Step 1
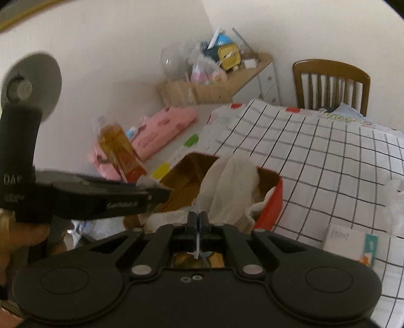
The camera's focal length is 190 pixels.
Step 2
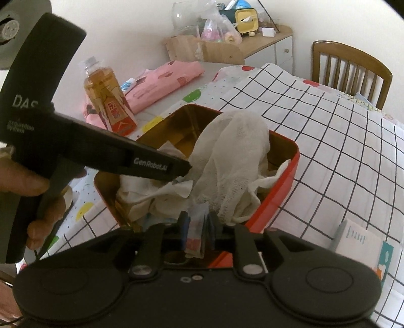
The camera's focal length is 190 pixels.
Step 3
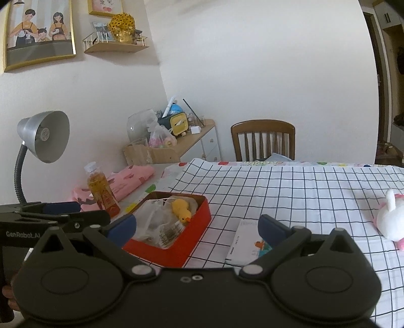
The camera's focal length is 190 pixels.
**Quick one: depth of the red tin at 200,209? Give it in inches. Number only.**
16.3

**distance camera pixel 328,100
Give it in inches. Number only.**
37.9

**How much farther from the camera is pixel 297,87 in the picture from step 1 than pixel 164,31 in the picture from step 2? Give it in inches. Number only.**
11.4

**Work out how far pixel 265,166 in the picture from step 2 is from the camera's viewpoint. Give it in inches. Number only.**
7.5

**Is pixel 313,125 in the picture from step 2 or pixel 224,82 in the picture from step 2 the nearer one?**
pixel 313,125 in the picture from step 2

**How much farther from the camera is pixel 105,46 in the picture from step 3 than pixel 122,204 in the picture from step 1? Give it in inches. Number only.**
23.2

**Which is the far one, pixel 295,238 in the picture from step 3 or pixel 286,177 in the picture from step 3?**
pixel 286,177 in the picture from step 3

